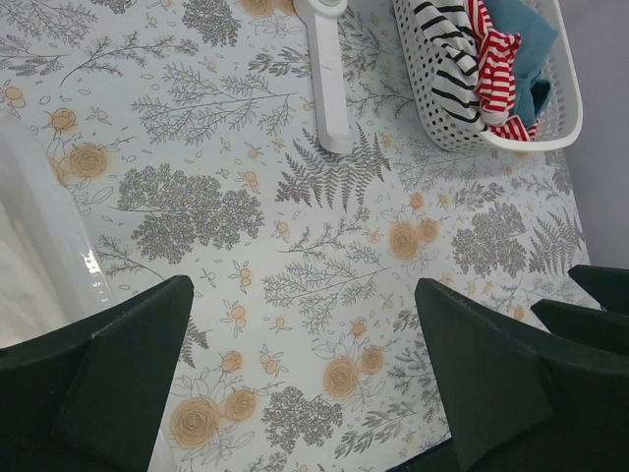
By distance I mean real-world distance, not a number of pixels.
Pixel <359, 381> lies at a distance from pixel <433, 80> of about 341 millimeters.
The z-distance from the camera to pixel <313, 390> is 378 millimeters.
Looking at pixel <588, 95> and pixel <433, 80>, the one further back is pixel <588, 95>.
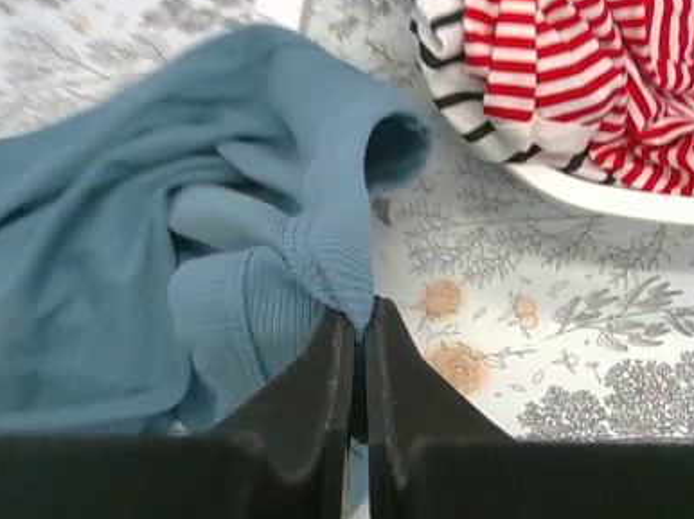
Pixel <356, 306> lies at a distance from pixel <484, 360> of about 259 millimeters.
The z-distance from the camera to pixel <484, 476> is 33 millimeters.
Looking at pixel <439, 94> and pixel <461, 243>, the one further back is pixel <461, 243>.
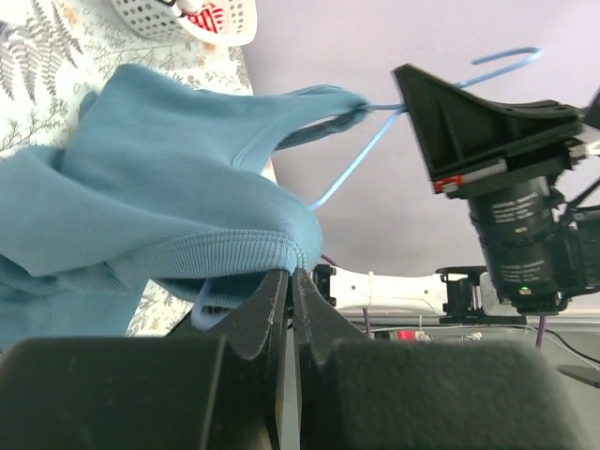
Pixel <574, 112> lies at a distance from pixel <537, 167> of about 39 millimeters.
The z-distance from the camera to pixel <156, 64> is 471 millimeters.
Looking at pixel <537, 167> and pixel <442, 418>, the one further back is pixel <537, 167>.
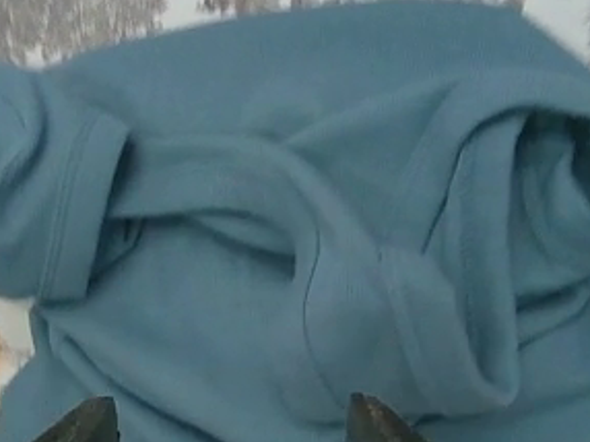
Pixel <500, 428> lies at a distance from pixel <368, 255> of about 80 millimeters.
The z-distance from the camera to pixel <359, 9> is 330 millimeters.
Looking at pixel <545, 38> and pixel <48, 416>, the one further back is pixel <48, 416>.
